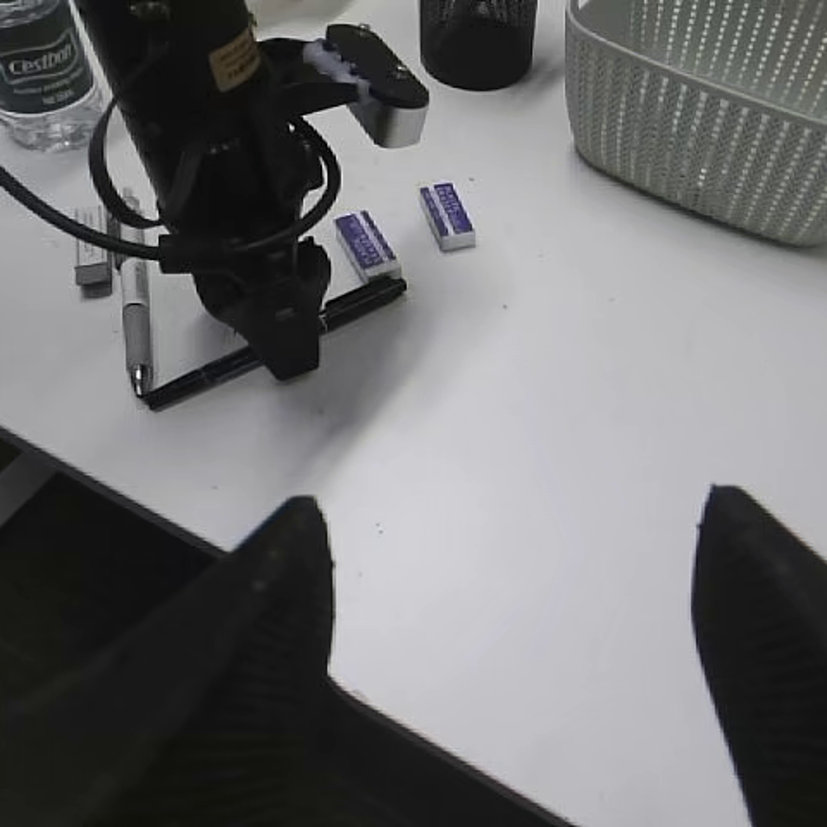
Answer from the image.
Query: Looking down from my wrist, is the pen at (379,292) off to my left? Reply YES or NO.
Result: YES
Query: In the hand cam, gripper up or down to aim squarely at the basket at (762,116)?
Result: up
Query: Where is the basket left-right relative to the gripper fingers, and how far?
Result: 129 millimeters right
